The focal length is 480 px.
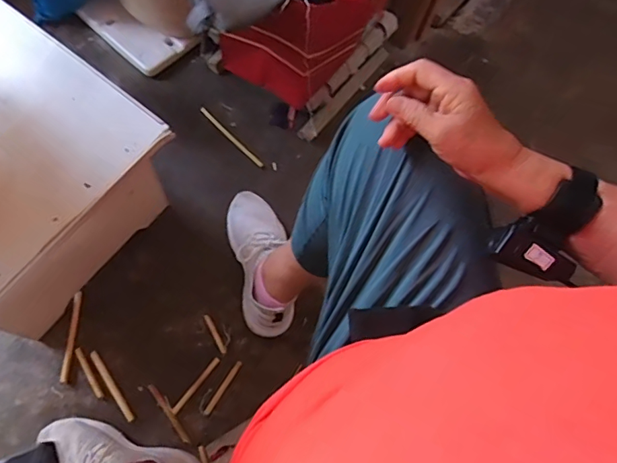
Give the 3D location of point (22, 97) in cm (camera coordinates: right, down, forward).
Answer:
(-41.3, -19.3, 67.6)

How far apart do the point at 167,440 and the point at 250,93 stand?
2.222 feet

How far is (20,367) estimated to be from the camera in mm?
800

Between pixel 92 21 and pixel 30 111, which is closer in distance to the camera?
pixel 30 111

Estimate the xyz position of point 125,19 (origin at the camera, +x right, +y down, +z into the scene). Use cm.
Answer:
(-38.7, -44.7, 100.0)

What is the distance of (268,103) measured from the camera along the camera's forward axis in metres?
1.005

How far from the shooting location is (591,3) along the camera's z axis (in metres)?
1.368

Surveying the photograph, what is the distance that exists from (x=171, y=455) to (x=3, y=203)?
0.437 m

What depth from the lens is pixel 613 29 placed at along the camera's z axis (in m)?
1.394

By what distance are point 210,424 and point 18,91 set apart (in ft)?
1.944

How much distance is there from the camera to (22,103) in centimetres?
67.4

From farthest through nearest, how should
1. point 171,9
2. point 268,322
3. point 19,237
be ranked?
point 171,9, point 268,322, point 19,237

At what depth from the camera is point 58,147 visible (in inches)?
26.14

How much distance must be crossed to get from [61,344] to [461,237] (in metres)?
0.690

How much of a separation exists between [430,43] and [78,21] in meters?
0.800

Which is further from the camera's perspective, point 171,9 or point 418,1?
point 418,1

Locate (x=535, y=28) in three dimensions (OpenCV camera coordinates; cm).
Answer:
(59.5, -53.2, 130.4)

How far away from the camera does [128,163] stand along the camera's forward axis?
0.670 m

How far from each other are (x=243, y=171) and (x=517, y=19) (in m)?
0.804

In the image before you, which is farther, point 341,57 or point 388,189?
point 341,57

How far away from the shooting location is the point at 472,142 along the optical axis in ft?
1.338

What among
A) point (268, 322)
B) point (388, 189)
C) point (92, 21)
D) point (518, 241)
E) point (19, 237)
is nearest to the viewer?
point (518, 241)

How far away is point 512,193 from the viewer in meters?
0.427
